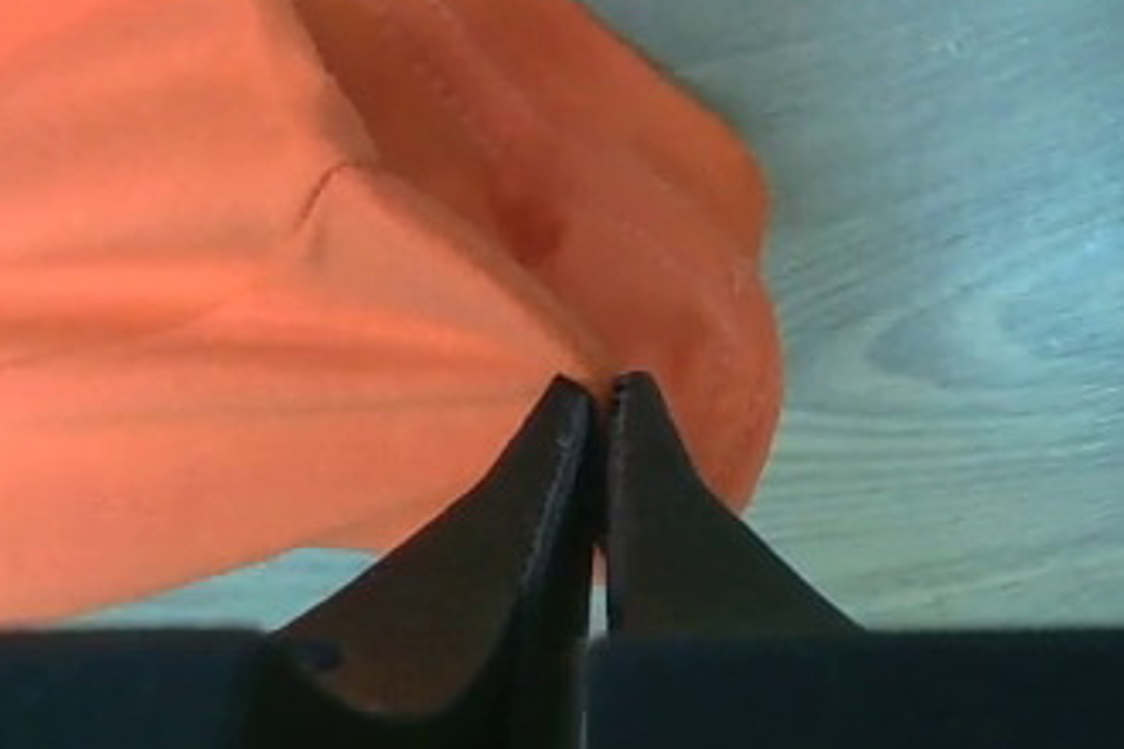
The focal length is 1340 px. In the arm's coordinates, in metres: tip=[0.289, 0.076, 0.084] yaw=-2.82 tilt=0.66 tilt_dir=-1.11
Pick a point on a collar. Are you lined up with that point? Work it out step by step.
Collar: at (648, 274)
Going straight down, the gripper lands at: (661, 266)
Offset right in the image ≈ -0.001 m
Offset up in the image ≈ -0.001 m
Image right, in the arm's axes = (cos(yaw), sin(yaw)) = (cos(-2.82), sin(-2.82)) = (-0.949, -0.316)
Image up, in the arm's axes = (-sin(yaw), cos(yaw)) = (0.316, -0.949)
Move = offset right × image right + offset up × image up = -0.001 × (-0.949, -0.316) + (-0.001) × (0.316, -0.949) = (0.001, 0.001) m
Goal = tip + move = (0.289, 0.076) + (0.001, 0.001) = (0.290, 0.077) m
Length of the move = √(0.001² + 0.001²) = 0.001 m
Lined up (within 0.02 m)? 0.001 < 0.02, so yes
